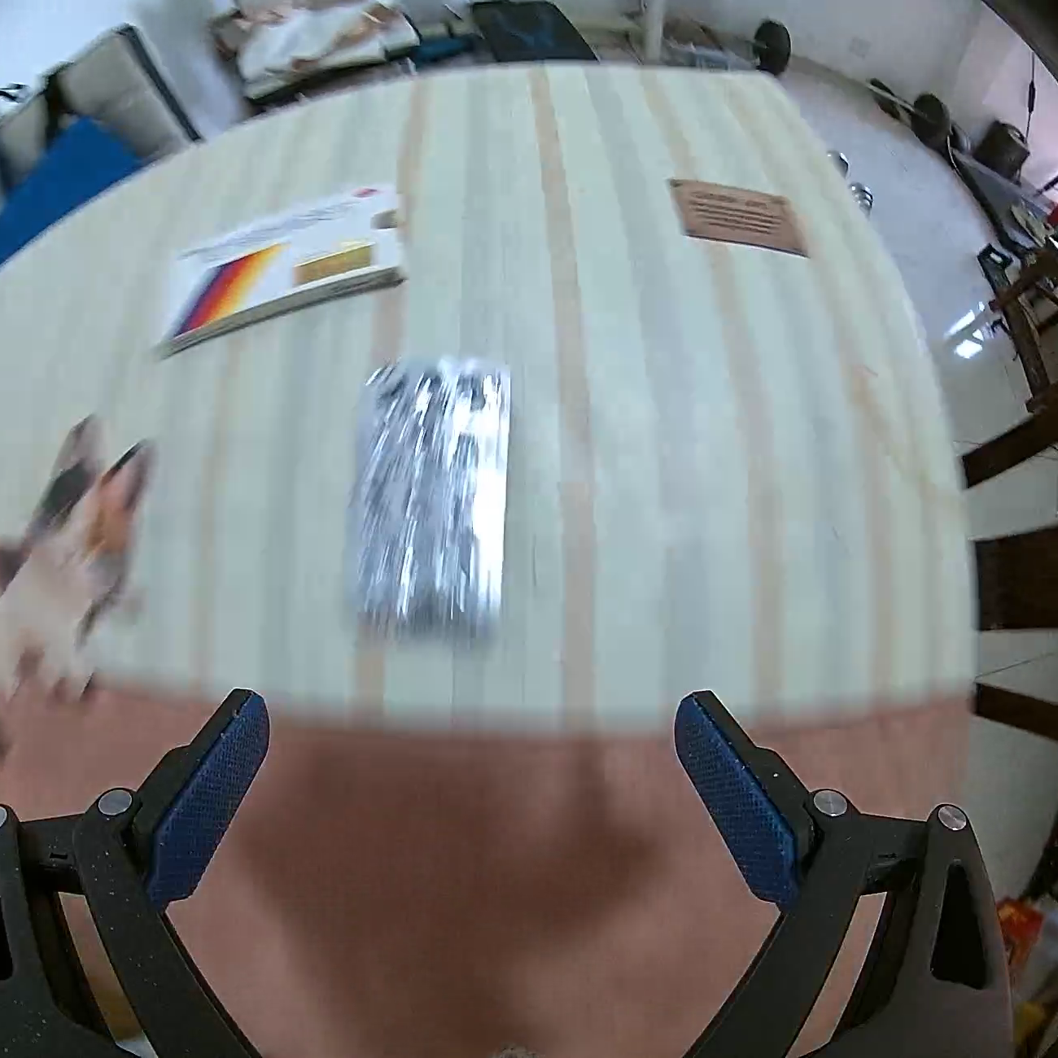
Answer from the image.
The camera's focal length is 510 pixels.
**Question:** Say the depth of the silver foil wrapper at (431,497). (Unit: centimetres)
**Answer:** approximately 21.3 centimetres

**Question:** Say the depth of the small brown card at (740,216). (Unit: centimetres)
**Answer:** approximately 20.8 centimetres

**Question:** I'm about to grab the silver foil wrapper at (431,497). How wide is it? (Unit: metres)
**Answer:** approximately 0.069 metres

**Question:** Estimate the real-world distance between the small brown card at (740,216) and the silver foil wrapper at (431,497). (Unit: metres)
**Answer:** approximately 0.239 metres

